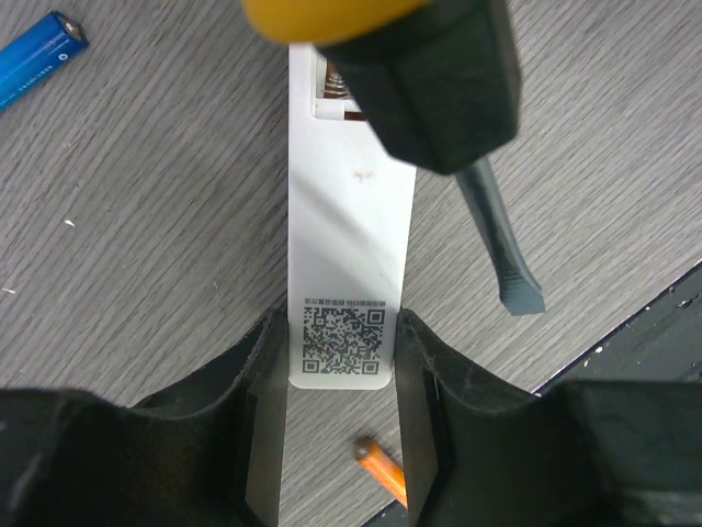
From where the picture was taken, point (x=271, y=169) is about 0.135m away.
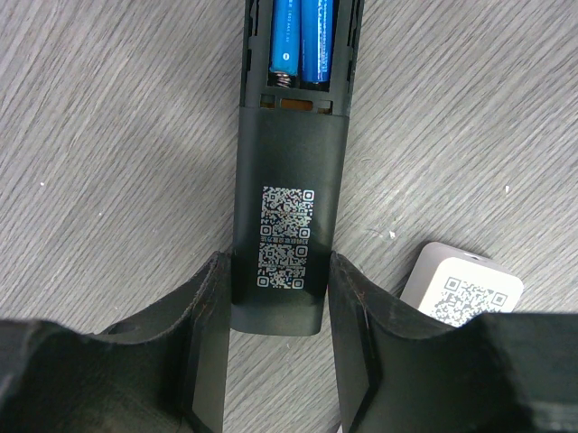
From where the picture was taken, point (x=144, y=133) is about 0.138m away.
